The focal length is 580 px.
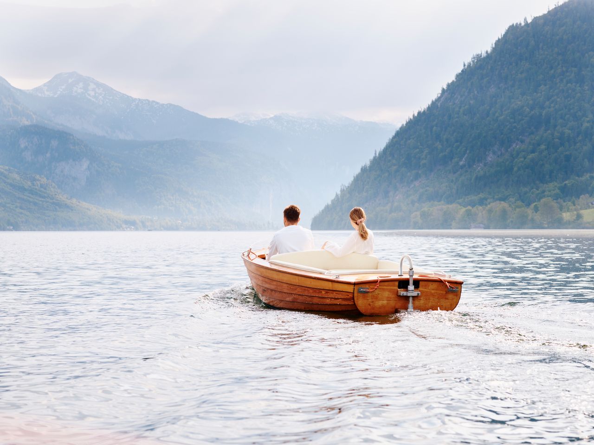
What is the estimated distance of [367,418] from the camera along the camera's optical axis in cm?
634

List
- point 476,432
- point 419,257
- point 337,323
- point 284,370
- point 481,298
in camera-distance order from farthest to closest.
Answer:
point 419,257, point 481,298, point 337,323, point 284,370, point 476,432

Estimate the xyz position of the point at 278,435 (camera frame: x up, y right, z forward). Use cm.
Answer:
(-219, -19, 599)

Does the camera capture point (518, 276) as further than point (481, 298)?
Yes

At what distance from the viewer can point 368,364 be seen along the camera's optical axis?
8.81 m

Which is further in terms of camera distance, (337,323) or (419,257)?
(419,257)

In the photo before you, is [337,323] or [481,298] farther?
[481,298]

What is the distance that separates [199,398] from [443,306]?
7.14 m

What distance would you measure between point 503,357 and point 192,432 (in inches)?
199

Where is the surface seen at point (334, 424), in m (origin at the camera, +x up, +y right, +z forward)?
(-2.15, 0.40, 6.20)

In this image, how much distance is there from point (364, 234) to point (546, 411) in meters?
8.74

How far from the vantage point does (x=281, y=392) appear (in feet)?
24.5

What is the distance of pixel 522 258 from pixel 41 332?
105 ft

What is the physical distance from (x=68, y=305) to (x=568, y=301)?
14499 mm

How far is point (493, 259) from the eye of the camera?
3762 cm

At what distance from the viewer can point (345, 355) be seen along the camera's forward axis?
9438mm

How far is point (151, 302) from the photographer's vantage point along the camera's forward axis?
18062 mm

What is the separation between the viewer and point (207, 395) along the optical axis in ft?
24.5

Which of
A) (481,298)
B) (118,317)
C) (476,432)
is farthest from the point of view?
(481,298)

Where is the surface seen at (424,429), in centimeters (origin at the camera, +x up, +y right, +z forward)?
(-213, 132, 601)

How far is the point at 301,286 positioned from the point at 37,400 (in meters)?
7.56

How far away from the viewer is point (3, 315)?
15070 millimetres

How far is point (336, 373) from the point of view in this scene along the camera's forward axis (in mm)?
8289
